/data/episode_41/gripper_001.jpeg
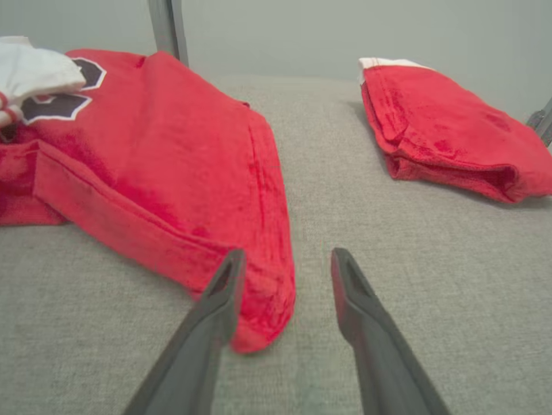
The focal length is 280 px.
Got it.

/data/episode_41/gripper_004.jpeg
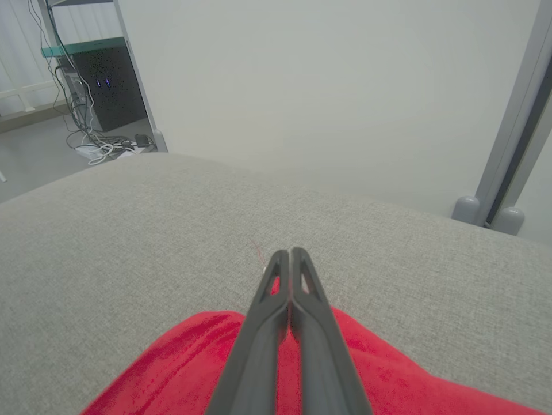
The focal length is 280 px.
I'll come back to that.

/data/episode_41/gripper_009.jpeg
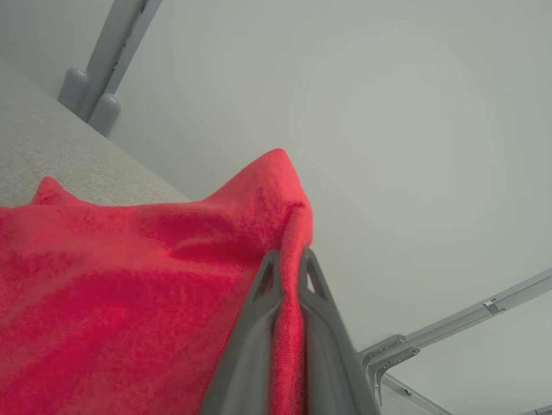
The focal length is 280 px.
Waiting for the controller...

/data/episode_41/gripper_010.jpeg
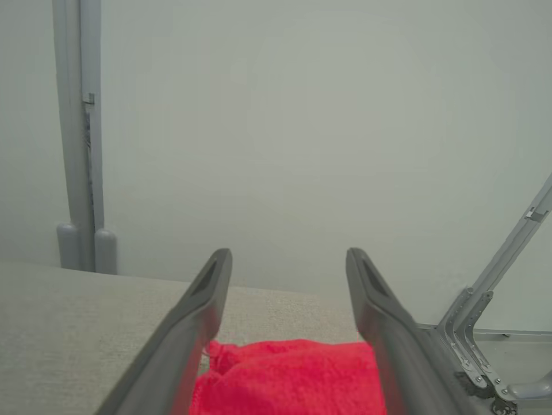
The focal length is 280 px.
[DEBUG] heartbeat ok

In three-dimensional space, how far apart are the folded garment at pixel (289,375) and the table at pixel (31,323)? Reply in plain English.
I get 8.8 inches.
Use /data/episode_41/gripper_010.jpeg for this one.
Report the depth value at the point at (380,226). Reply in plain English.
Estimated at 25.0 inches.
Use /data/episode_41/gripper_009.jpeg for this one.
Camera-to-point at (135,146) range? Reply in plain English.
23.9 inches.
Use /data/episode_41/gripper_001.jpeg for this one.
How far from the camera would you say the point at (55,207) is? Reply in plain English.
The point at (55,207) sits about 6.0 inches away.
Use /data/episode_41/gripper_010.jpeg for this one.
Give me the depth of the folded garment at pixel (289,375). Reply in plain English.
The depth is 7.1 inches.
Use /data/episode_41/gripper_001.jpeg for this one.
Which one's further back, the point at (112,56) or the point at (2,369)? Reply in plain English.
The point at (112,56) is farther.
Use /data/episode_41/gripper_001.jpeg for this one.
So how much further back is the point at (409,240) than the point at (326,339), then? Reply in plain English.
The point at (409,240) is farther by 1.9 inches.
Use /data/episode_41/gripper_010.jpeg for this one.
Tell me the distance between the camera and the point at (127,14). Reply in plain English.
Its depth is about 17.4 inches.
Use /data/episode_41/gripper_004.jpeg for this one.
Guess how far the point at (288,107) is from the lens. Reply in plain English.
Its depth is about 25.7 inches.
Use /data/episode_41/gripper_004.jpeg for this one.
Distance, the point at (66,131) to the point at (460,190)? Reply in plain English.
That's roughly 91.1 inches.
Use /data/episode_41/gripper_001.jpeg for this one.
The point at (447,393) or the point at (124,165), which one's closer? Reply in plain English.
Should be the point at (447,393).
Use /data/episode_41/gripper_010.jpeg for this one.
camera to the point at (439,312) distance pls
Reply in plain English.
Looks like 30.5 inches.
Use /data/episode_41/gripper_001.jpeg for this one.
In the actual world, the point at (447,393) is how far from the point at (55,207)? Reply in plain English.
8.4 inches or so.
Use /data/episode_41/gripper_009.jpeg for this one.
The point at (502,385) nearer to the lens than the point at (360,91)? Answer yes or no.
no
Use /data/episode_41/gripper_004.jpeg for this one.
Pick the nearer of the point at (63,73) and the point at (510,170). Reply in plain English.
The point at (510,170).
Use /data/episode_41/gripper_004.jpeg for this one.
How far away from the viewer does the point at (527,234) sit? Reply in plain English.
That's 18.4 inches.
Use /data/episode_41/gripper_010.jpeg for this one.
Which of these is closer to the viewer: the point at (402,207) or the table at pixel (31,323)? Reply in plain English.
Should be the table at pixel (31,323).
